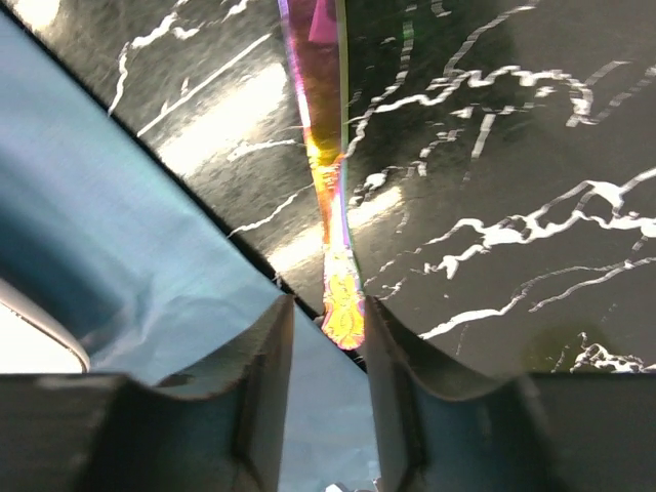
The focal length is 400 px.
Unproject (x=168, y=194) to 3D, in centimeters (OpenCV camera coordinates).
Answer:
(-6.9, -2.4, 16.9)

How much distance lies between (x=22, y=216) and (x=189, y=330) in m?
0.093

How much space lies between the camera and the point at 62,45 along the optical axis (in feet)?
0.463

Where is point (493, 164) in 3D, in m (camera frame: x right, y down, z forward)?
(0.066, -0.035, 0.162)

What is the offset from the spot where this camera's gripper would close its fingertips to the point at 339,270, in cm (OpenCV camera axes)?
(0.5, -1.0, 4.4)

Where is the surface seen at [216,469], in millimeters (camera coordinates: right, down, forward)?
(-17, 33, 60)

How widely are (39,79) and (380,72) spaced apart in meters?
0.125

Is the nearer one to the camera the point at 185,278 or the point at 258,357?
the point at 258,357

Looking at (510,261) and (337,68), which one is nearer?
(337,68)

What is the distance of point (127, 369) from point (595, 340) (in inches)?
10.45

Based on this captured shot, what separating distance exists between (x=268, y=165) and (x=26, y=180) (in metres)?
0.104

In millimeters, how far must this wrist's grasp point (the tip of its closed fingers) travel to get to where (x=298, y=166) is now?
57

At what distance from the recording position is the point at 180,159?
0.539ft

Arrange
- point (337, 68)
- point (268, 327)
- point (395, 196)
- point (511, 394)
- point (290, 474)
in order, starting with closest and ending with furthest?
point (511, 394) → point (268, 327) → point (337, 68) → point (395, 196) → point (290, 474)

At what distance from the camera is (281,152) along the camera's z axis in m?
0.162

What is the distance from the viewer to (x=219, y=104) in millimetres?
152

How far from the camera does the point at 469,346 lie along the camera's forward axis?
8.72 inches

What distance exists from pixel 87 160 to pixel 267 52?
86 mm

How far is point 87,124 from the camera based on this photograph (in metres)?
0.154

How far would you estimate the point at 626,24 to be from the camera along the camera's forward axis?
0.438 feet

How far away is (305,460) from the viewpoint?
28.8 cm

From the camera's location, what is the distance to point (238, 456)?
0.212 feet

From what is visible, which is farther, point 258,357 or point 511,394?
point 258,357

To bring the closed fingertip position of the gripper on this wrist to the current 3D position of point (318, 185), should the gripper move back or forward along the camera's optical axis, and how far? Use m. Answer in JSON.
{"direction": "forward", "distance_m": 0.020}

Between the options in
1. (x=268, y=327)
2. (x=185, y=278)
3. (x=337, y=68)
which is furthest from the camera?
(x=185, y=278)

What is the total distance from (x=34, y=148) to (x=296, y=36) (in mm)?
115

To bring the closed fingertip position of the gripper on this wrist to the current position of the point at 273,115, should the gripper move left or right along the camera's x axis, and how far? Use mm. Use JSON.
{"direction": "left", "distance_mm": 21}
